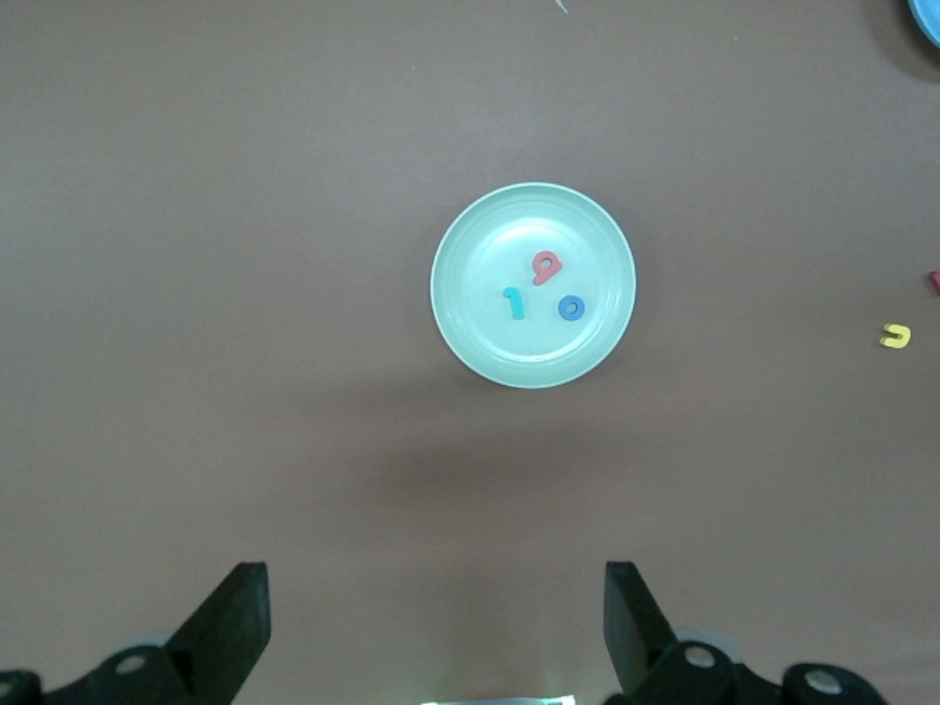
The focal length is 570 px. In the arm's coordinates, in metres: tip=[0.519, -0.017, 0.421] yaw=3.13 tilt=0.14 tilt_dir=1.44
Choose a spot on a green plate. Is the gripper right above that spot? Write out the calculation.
Green plate: pixel (470, 331)
Where the gripper would land: (470, 327)
Offset right in the image ≈ 0.000 m
Offset up in the image ≈ -0.004 m
Image right, in the arm's axes = (cos(yaw), sin(yaw)) = (cos(3.13), sin(3.13)) = (-1.000, 0.012)
Image up, in the arm's axes = (-sin(yaw), cos(yaw)) = (-0.012, -1.000)
Move = offset right × image right + offset up × image up = 0.000 × (-1.000, 0.012) + (-0.004) × (-0.012, -1.000) = (0.000, 0.004) m
New position = tip + move = (0.519, -0.017) + (0.000, 0.004) = (0.519, -0.013) m
Distance to move = √(0.000² + 0.004²) = 0.004 m
Lined up (within 0.02 m)? 0.004 < 0.02, so yes
